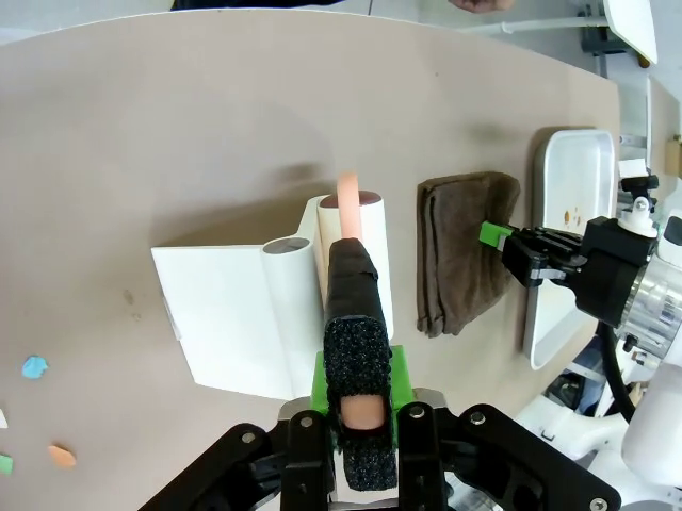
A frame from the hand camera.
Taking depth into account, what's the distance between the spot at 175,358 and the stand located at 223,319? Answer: 6.2 cm
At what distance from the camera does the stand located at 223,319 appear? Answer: 21.9 cm
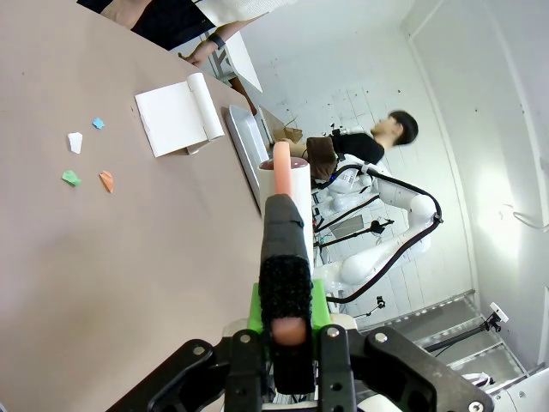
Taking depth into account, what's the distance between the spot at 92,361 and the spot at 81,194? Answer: 16.2 cm
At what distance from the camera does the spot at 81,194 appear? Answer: 26.7 cm
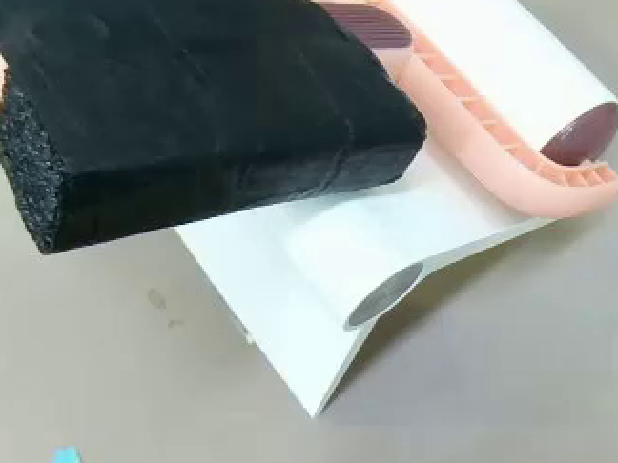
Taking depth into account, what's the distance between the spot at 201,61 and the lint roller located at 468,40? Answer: 9.1 cm
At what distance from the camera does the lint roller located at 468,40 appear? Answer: 18.8 cm
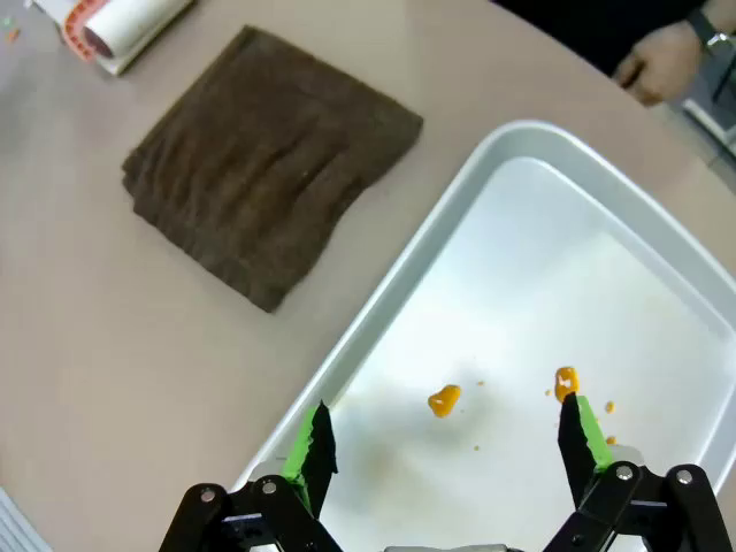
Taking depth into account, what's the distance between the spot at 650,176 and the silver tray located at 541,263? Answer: 12.8 cm
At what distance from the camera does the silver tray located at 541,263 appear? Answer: 25.1 cm
